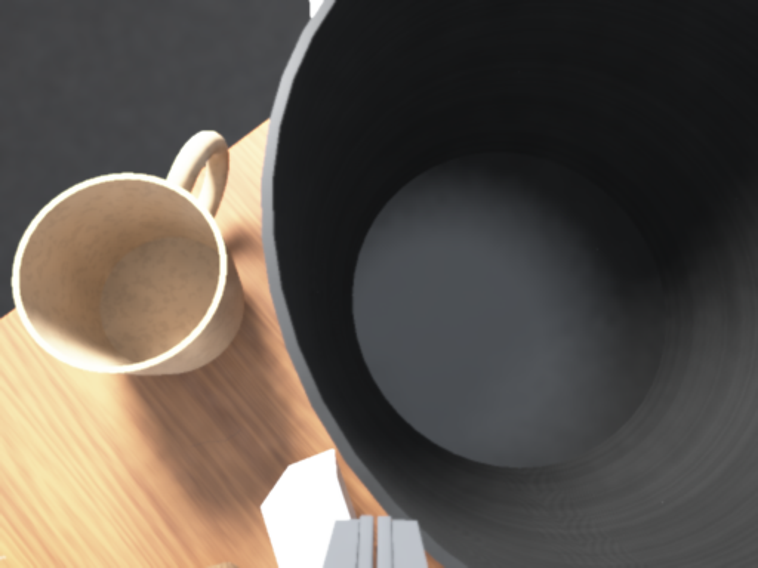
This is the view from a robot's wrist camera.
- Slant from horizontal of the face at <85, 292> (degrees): 86
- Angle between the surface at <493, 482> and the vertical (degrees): 21
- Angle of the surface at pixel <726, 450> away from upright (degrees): 13
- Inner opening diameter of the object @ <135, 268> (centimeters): 6.8
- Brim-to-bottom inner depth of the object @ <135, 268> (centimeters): 6.1
